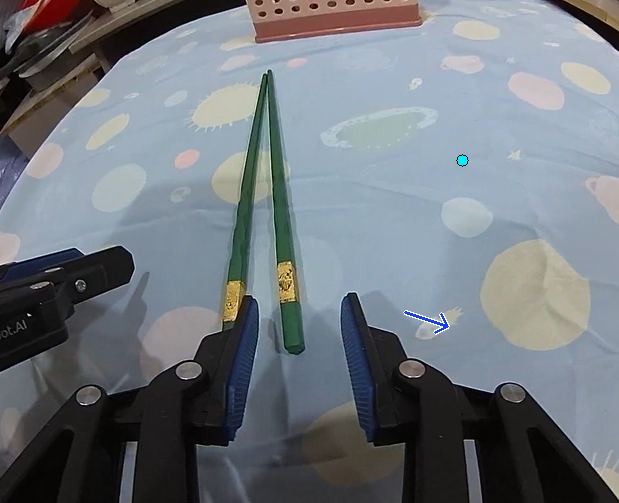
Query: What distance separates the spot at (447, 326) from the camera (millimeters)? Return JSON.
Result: {"result_mm": 121}
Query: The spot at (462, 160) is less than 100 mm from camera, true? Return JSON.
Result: {"result": false}
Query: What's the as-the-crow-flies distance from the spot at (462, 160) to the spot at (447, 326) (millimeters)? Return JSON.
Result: {"result_mm": 94}
